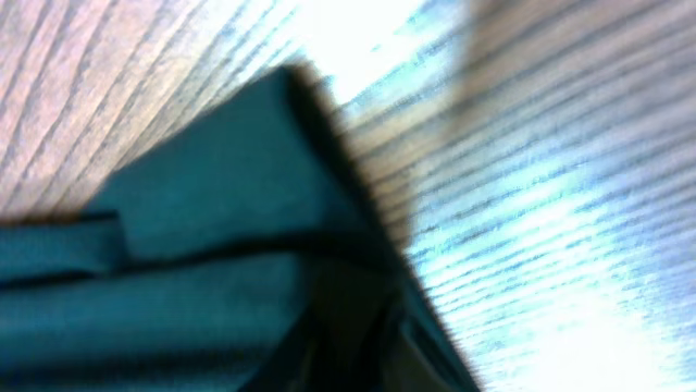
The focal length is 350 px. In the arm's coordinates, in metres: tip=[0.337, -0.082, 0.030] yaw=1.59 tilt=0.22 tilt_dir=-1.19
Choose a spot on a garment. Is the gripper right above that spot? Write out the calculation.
Garment: pixel (223, 282)
Where the gripper would land: (366, 242)
Error right in the image ≈ -0.055 m
Error up in the image ≈ -0.024 m
Image right, in the arm's axes = (cos(yaw), sin(yaw)) = (cos(1.59), sin(1.59)) = (-0.019, 1.000)
Image up, in the arm's axes = (-sin(yaw), cos(yaw)) = (-1.000, -0.019)
Move = error right · image right + error up · image up = -0.055 · (-0.019, 1.000) + (-0.024) · (-1.000, -0.019) = (0.025, -0.055) m
New position = tip + move = (0.337, -0.082) + (0.025, -0.055) = (0.362, -0.137) m
Distance to move = √(0.025² + (-0.055)²) = 0.060 m
Lined up (within 0.02 m)? 0.060 ≥ 0.02, so no
